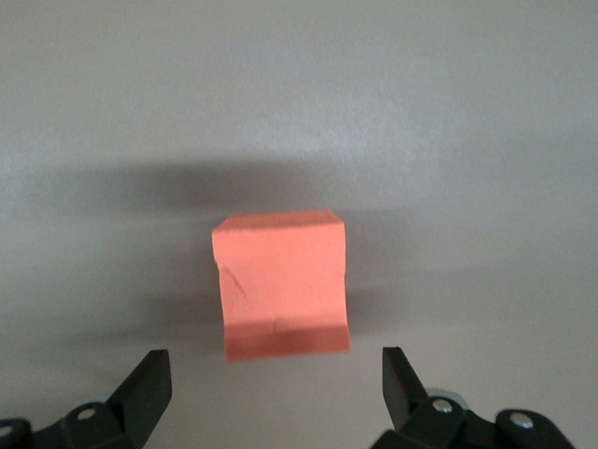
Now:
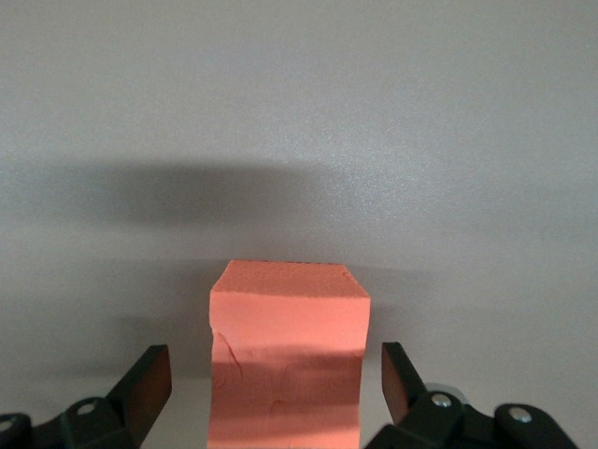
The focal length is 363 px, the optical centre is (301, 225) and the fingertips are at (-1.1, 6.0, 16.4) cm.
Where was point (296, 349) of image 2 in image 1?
[288, 273]
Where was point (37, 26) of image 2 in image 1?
[34, 28]
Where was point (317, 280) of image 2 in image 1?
[302, 219]
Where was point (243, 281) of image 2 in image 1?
[240, 225]
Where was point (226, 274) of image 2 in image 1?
[226, 224]
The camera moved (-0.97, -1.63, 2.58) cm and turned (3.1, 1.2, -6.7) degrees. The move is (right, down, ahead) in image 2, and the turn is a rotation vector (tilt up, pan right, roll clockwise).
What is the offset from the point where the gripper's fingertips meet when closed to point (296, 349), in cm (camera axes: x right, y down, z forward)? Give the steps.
Same point in image 1: (288, 273)
Lens distortion: small
Without the rotation = (288, 273) rotated by (-3.1, -1.2, 6.7) degrees = (274, 291)
Parallax in y = 291 - 349 = -58 px
Pixels from centre = 291 - 225 = 66 px
Depth = (focal length * move down - pixels from centre * move ahead) / parallax = (363 * (-1.63) - 66 * 2.58) / (-58) = (-591.69 - 170.28) / (-58) = -761.97 / (-58) = 13.1 cm
Right of the camera = (x - centre x) * depth / focal length = (296 - 301) * 13.1 / 363 = -0.2 cm
Down from the camera = (y - centre y) * depth / focal length = (349 - 225) * 13.1 / 363 = 4.5 cm
From the fingertips = (right, down, depth) - fingertips = (-0.2, 4.5, 13.1) - (-1.1, 6.0, 16.4) = (0.9, -1.5, -3.3) cm
Between the fingers? no
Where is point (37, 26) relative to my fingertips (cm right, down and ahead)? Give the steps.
Same point in image 1: (34, 28)
Lens distortion: small, but there's too little parallax to triangulate reliably
Depth by eye ~ 16.5 cm
Right of the camera ~ -12.1 cm
Down from the camera ~ -9.2 cm
From the fingertips = (right, down, depth) - fingertips = (-12.1, -9.2, 16.5) - (-1.1, 6.0, 16.4) = (-11.0, -15.2, 0.1) cm
Between the fingers? no
